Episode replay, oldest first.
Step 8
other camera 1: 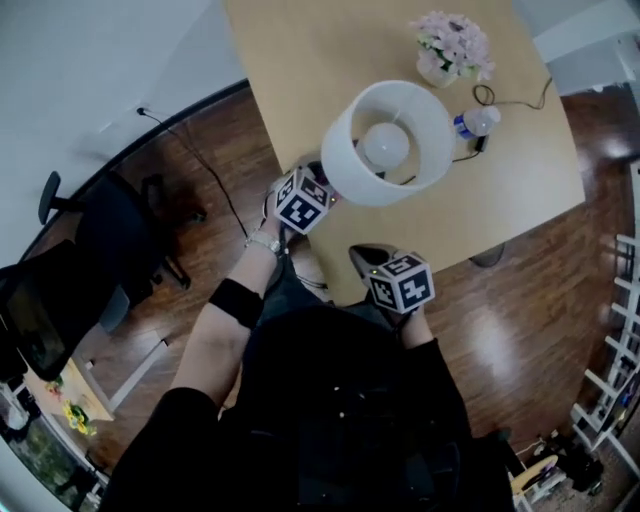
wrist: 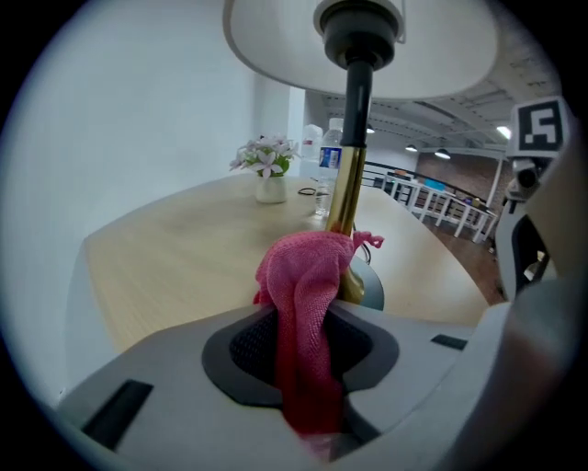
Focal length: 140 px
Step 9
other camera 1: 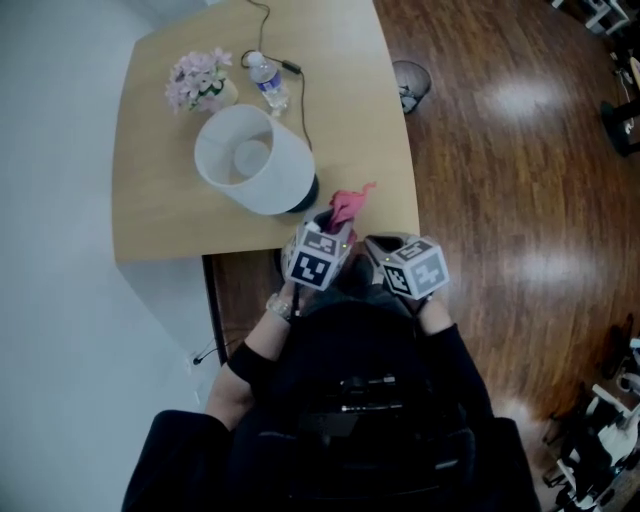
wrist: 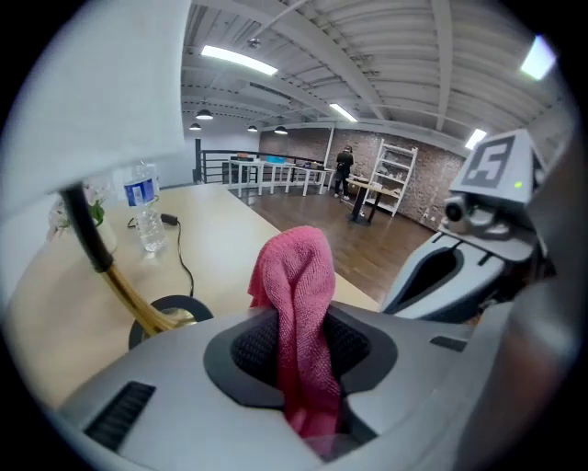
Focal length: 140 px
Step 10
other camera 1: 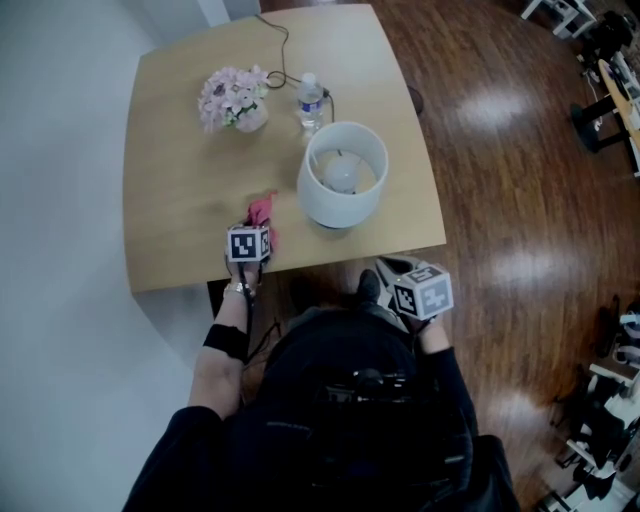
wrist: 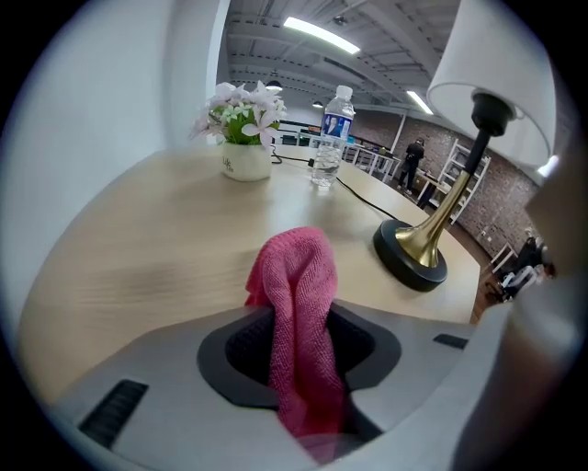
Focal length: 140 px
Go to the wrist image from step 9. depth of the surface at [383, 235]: 228.8 centimeters.
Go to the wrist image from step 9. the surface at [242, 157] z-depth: 262.2 centimeters.
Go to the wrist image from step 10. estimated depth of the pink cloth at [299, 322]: 8.6 centimeters.
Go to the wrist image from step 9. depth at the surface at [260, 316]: 7.9 centimeters.
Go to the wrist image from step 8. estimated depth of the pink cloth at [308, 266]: 9.8 centimeters.
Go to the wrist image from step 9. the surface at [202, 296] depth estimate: 19.6 centimeters.
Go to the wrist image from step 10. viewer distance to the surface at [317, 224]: 20.7 centimeters.
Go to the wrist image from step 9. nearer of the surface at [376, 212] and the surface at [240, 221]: The surface at [240, 221].
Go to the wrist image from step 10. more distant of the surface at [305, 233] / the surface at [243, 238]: The surface at [243, 238].
